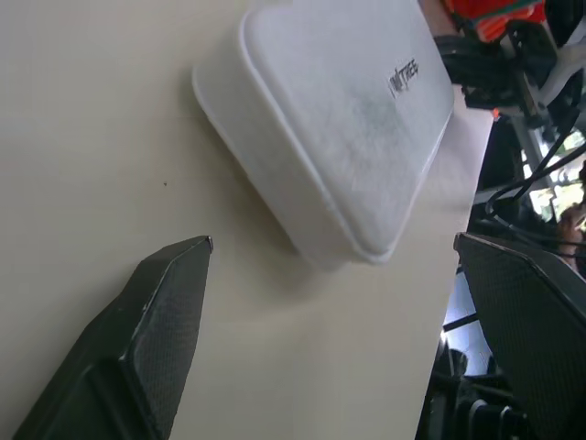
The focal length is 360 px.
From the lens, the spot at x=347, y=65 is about 0.121 m away.
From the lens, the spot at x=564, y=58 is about 0.246 m away.
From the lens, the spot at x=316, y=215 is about 0.109 m away.
